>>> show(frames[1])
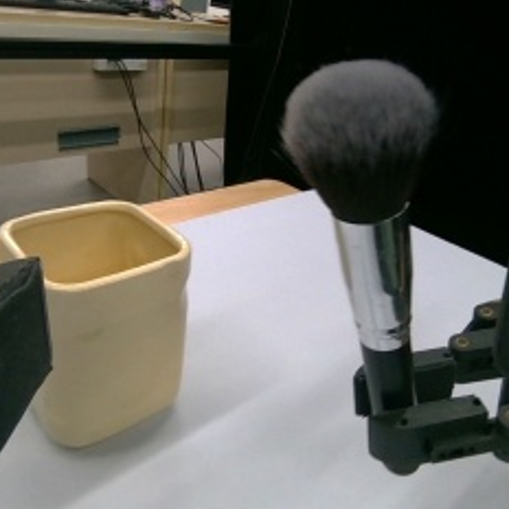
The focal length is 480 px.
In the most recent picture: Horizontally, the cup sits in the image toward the left.
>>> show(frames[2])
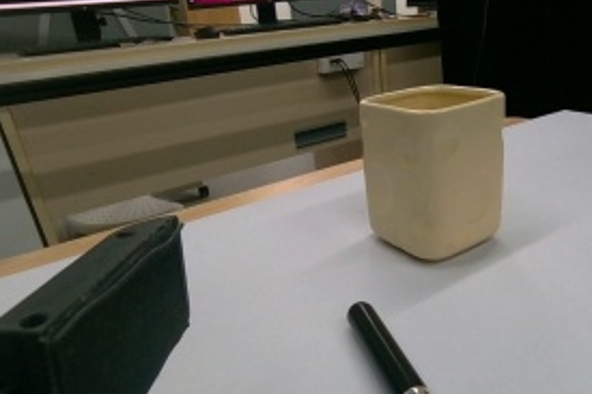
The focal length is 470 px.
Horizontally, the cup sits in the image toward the right.
